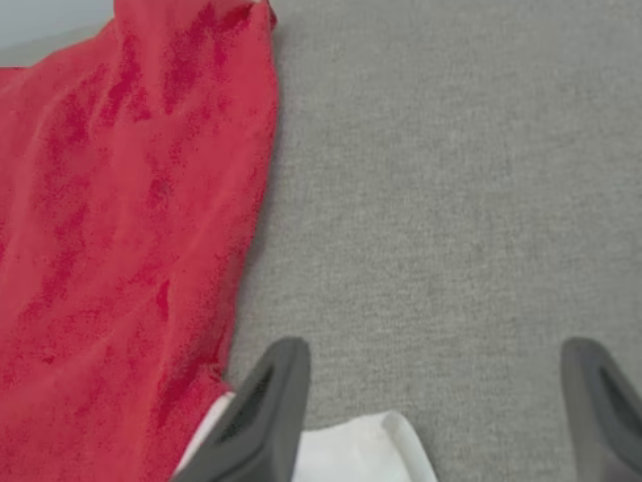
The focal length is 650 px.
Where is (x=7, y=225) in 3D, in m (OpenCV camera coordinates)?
(-0.135, -0.005, 0.305)

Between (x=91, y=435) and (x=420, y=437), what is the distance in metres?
0.11

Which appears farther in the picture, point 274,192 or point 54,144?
point 54,144

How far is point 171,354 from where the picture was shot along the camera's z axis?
0.707ft

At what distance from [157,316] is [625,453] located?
188 millimetres

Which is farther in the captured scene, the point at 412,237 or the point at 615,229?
the point at 412,237

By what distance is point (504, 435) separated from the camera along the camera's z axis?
17.1 cm

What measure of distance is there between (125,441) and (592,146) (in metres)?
0.19

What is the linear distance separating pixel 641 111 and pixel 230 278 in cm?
17.0

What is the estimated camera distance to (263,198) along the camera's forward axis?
270 mm

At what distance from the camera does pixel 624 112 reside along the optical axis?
0.24 meters

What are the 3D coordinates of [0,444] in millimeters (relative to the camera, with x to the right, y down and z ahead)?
(-104, 67, 220)

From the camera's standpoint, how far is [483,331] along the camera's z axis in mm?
195

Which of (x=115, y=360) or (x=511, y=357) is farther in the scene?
(x=115, y=360)

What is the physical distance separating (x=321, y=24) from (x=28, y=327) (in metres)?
0.22

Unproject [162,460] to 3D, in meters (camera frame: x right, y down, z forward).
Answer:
(-0.047, 0.065, 0.195)

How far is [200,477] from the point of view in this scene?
0.263ft

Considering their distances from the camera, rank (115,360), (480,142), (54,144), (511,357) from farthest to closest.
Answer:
(54,144)
(480,142)
(115,360)
(511,357)

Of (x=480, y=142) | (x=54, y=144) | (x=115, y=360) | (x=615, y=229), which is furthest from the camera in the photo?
(x=54, y=144)

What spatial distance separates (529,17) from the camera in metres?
0.31

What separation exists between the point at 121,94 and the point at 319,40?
0.10 m

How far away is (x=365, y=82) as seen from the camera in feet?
1.02

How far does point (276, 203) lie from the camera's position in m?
0.27
